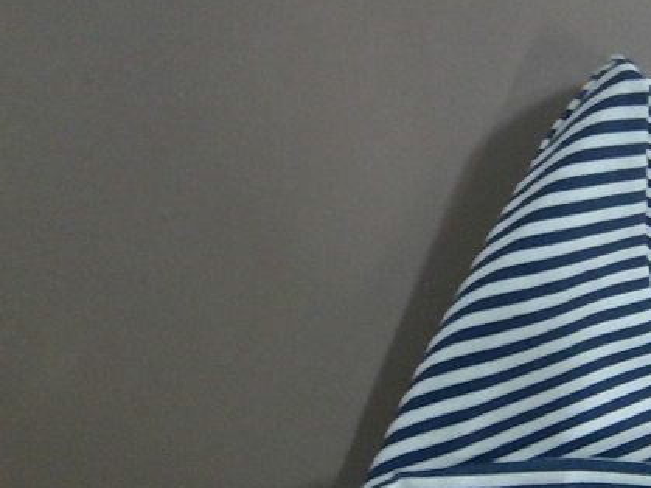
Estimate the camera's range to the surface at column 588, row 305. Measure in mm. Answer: Roughly 193 millimetres
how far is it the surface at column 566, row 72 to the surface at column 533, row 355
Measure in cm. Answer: Roughly 9.7 centimetres
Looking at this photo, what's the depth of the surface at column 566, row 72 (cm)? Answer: Roughly 22.9 centimetres
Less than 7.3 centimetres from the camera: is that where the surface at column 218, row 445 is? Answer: No
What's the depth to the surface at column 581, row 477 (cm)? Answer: Roughly 17.8 centimetres
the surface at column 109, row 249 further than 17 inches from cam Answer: No
